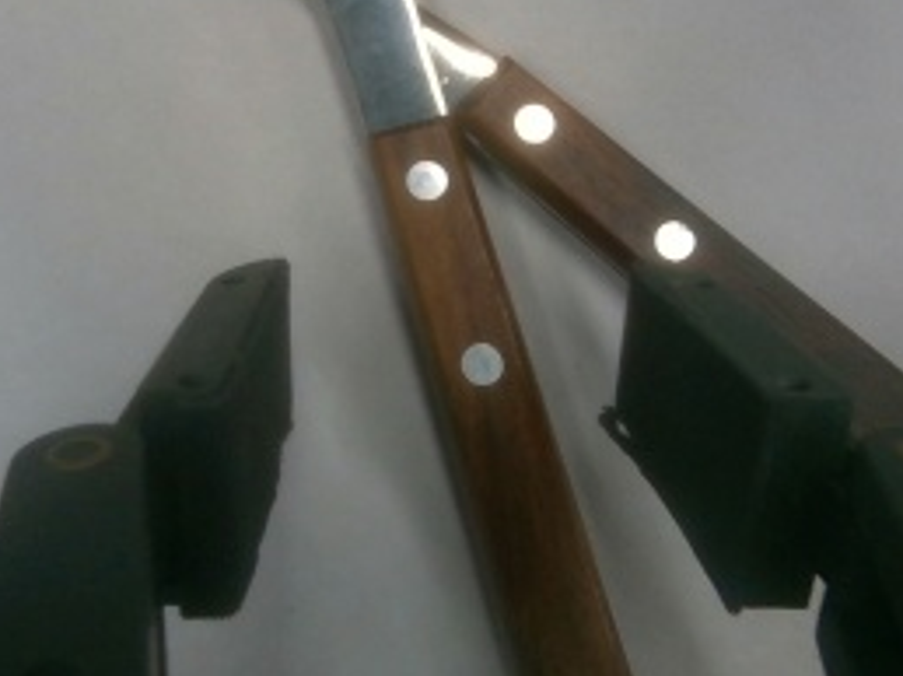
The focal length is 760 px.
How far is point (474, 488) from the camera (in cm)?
11.0
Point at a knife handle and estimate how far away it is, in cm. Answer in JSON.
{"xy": [540, 576], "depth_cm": 10.7}
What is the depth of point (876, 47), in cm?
12.4
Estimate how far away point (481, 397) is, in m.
0.11
